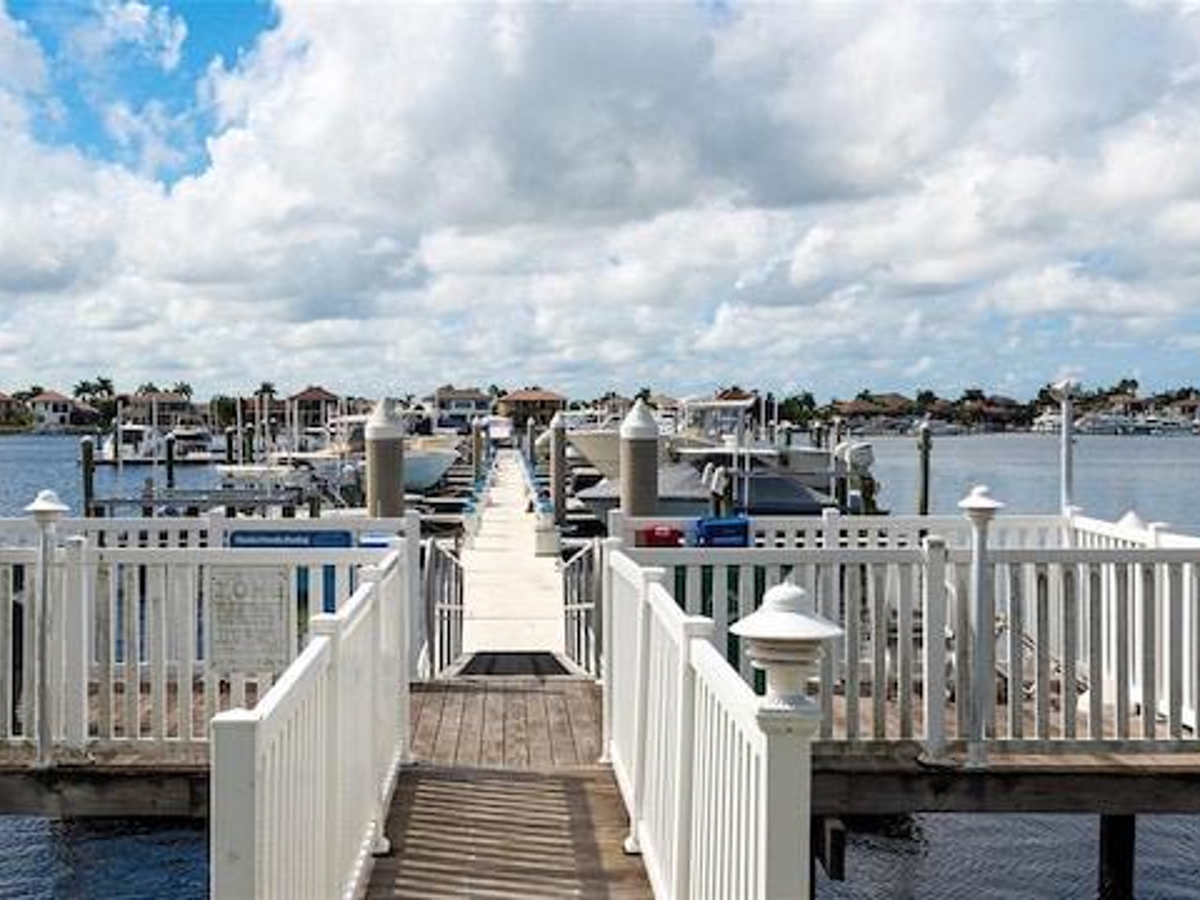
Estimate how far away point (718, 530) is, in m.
8.85
